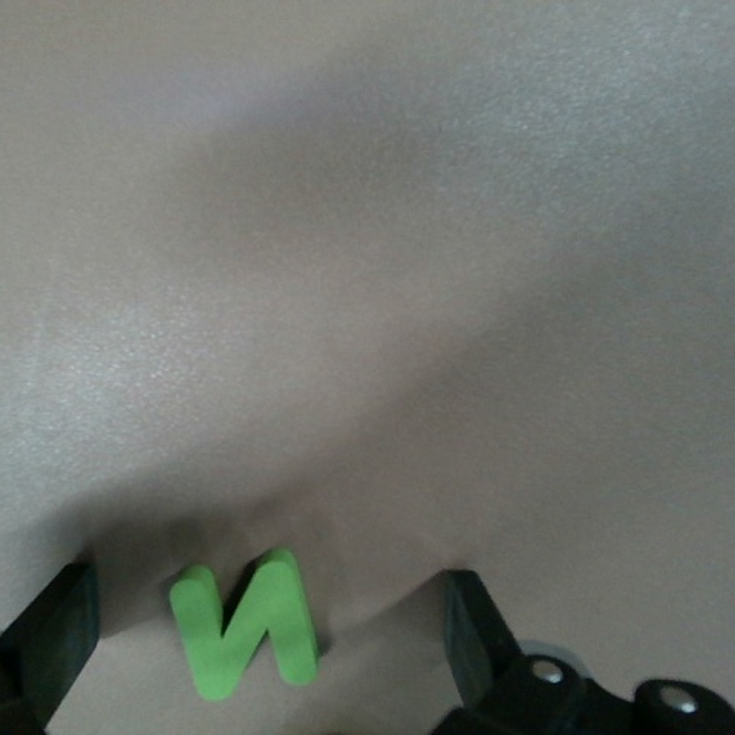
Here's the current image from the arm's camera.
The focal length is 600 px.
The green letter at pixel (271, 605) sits 3 centimeters from the gripper's fingertips.
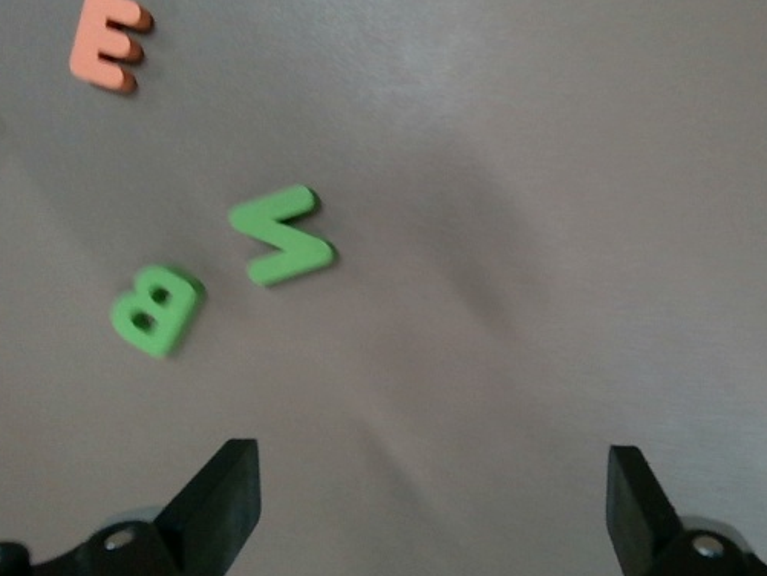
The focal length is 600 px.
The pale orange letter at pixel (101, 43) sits 19 centimeters from the gripper's fingertips.
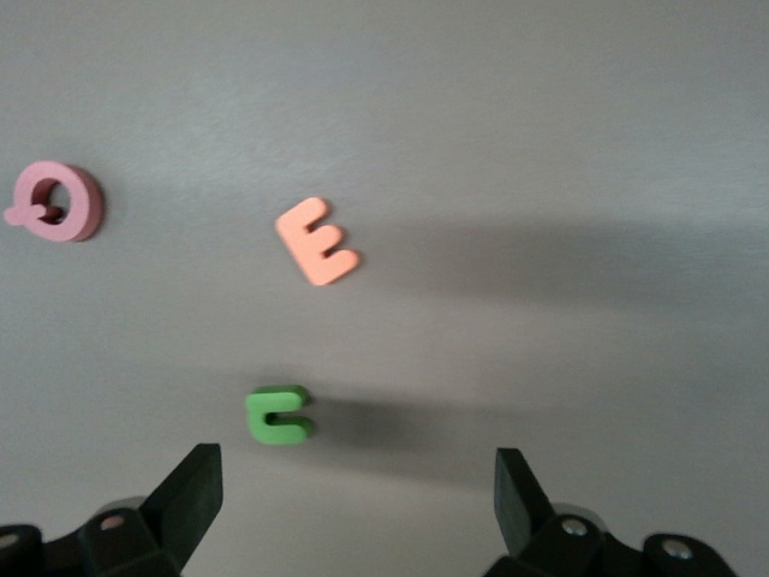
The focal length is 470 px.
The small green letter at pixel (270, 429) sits 5 centimeters from the gripper's fingertips.
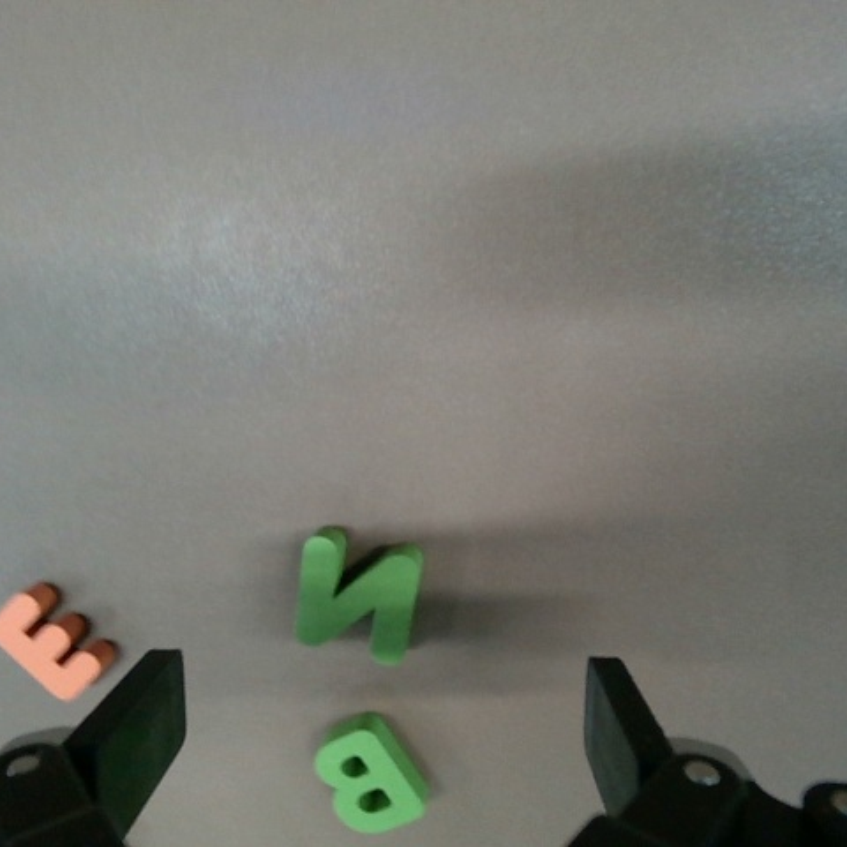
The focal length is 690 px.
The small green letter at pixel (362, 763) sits 4 centimeters from the gripper's fingertips.
